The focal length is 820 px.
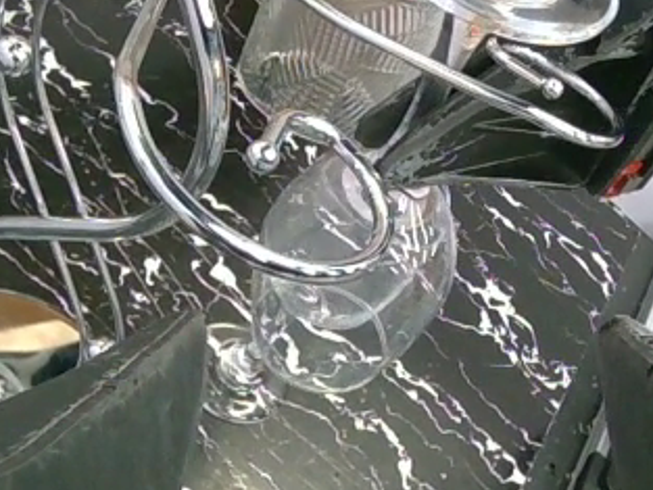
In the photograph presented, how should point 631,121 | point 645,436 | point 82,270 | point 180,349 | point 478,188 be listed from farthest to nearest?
point 478,188 → point 82,270 → point 631,121 → point 180,349 → point 645,436

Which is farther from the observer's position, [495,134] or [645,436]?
[495,134]

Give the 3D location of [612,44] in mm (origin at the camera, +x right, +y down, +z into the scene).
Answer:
(84, -59, 232)

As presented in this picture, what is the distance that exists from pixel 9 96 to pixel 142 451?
492 mm

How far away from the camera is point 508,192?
77.2 cm

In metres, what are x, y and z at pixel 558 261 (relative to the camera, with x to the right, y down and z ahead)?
(0.218, 0.016, 0.749)

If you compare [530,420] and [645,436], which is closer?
[645,436]

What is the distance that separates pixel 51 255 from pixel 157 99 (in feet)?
0.555

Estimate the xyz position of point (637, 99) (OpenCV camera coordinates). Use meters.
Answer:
(0.099, -0.047, 0.250)

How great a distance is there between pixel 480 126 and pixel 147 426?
0.171 meters

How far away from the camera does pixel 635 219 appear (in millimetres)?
923

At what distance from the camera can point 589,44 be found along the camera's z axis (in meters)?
0.235

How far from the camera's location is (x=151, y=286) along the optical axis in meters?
0.529

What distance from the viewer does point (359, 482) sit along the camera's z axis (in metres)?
0.515

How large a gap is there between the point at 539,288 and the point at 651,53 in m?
0.493

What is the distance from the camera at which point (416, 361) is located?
0.595 m

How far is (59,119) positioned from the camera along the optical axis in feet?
1.878

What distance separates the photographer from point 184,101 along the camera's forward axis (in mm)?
638

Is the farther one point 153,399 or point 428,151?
point 428,151

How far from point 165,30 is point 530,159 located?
0.468m

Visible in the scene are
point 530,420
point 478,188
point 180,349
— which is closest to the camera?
point 180,349

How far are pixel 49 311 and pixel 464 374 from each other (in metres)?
0.298

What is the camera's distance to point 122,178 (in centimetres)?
56.8
